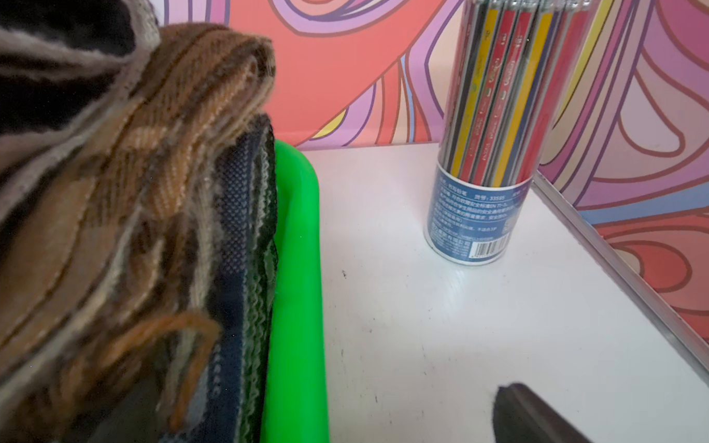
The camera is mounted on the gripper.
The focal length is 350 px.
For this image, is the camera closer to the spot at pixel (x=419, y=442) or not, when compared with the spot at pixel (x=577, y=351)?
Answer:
yes
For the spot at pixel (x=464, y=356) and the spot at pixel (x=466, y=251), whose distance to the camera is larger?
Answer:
the spot at pixel (x=466, y=251)
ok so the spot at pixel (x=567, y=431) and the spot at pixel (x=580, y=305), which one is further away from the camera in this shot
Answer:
the spot at pixel (x=580, y=305)
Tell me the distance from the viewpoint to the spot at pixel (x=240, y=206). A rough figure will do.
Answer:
120 mm
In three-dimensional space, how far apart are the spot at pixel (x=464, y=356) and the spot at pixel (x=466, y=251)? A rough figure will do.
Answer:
78 mm
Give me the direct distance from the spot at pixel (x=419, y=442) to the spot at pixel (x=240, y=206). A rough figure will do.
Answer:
153 mm
